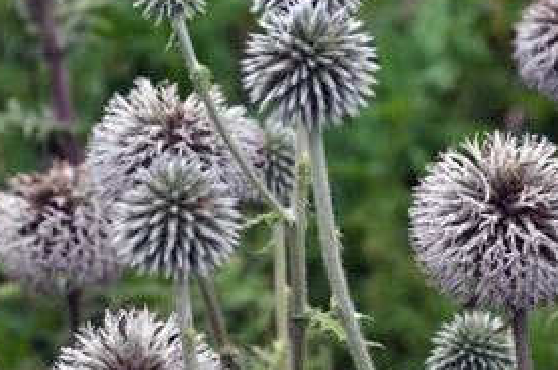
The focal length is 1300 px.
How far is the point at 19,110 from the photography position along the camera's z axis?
12.9ft

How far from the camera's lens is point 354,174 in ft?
15.3

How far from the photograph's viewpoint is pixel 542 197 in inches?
91.5

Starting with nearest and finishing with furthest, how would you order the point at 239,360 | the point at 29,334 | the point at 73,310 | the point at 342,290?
the point at 342,290, the point at 239,360, the point at 73,310, the point at 29,334

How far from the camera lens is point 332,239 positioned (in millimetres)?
2224

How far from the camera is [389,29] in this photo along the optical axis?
498 centimetres

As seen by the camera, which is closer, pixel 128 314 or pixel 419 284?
pixel 128 314

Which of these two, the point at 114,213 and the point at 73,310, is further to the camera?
the point at 73,310

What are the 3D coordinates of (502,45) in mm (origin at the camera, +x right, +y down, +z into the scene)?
(953, -595, 5514)

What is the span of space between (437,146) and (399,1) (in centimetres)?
107

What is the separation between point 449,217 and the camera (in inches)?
91.9

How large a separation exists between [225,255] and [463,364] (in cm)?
57

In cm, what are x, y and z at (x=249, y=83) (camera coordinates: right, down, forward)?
(-5, -18, 237)

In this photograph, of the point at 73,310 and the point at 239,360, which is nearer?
the point at 239,360

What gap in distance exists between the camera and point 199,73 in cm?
219

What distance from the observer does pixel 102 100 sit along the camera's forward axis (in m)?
5.20

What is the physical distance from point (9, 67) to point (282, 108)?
3.21 meters

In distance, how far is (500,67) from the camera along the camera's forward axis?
544cm

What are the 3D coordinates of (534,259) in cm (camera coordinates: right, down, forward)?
(45, 13, 228)

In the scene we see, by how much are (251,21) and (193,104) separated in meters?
3.10

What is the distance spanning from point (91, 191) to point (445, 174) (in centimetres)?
100

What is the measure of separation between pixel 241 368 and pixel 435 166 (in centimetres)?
64

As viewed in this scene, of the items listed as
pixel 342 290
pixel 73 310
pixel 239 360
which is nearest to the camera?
pixel 342 290
